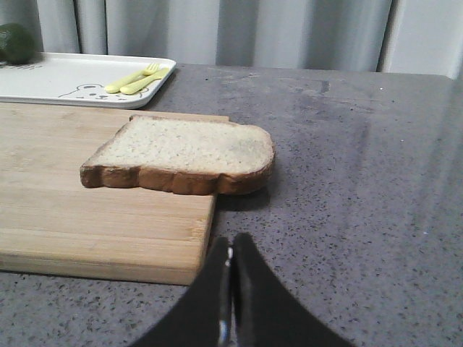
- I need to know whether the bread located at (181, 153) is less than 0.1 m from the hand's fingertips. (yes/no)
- No.
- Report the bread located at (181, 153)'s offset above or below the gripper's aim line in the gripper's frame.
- Down 0.020 m.
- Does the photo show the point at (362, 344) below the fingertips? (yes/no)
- Yes.
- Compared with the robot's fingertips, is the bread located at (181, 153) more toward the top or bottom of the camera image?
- Top.
